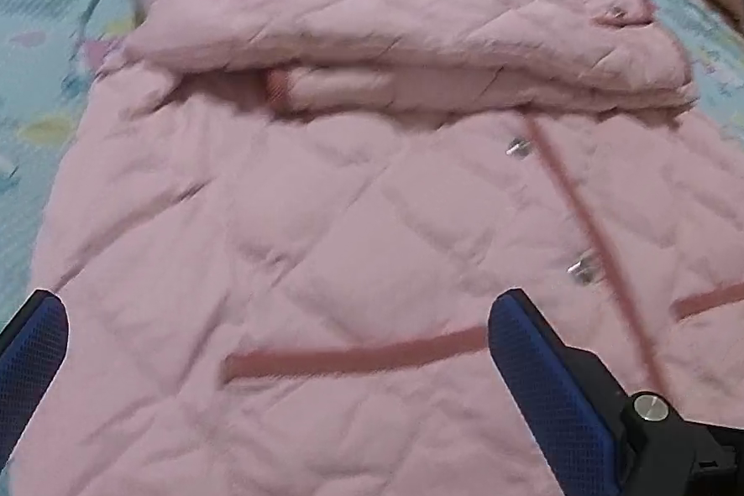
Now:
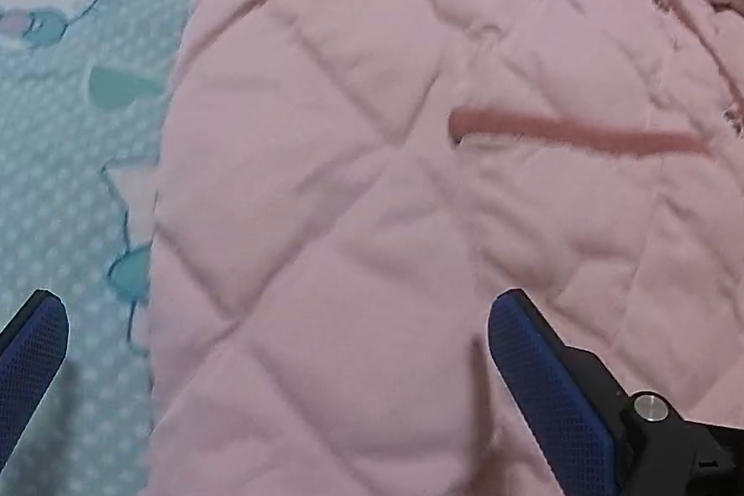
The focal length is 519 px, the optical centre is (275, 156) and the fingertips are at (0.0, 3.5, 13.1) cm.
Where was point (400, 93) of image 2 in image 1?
[174, 352]
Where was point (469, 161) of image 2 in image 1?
[233, 401]
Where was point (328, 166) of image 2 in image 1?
[107, 424]
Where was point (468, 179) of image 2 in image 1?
[227, 417]
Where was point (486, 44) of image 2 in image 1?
[276, 276]
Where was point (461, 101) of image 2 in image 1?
[235, 347]
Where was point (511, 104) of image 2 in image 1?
[283, 342]
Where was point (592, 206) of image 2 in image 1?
[344, 430]
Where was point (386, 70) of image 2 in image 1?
[160, 335]
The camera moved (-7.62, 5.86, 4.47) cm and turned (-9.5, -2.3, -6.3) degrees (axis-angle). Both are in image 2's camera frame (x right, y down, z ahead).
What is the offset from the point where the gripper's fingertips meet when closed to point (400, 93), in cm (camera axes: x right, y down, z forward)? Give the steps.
Match in image 1: (174, 352)
Lens distortion: small
With the camera's turn undone = (174, 352) rotated by (9.5, 2.3, 6.3) degrees = (184, 247)
Parallax in x = 184 - 400 = -216 px
Pixels from centre = 184 - 275 = -91 px
Depth = (focal length * move right - pixels from centre * move ahead) / parallax = (519 * (-7.62) - (-91) * 4.47) / (-216) = (-3954.78 - (-406.77)) / (-216) = -3548.01 / (-216) = 16.4 cm
Right of the camera ≈ 4.1 cm
Down from the camera ≈ -2.0 cm
Offset = (right, down, depth) - fingertips = (4.1, -2.0, 16.4) - (0.0, 3.5, 13.1) = (4.1, -5.5, 3.3) cm
Between the fingers? no
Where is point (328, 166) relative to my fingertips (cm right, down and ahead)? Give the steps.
Match in image 1: (107, 424)
Lens distortion: too large to triangulate
Estimated depth ≈ 13.6 cm
Right of the camera = (x - centre x) * depth / focal length = (328 - 275) * 13.6 / 519 = 1.4 cm
Down from the camera = (y - centre y) * depth / focal length = (166 - 156) * 13.6 / 519 = 0.3 cm
Offset = (right, down, depth) - fingertips = (1.4, 0.3, 13.6) - (0.0, 3.5, 13.1) = (1.4, -3.2, 0.5) cm
Between the fingers? no
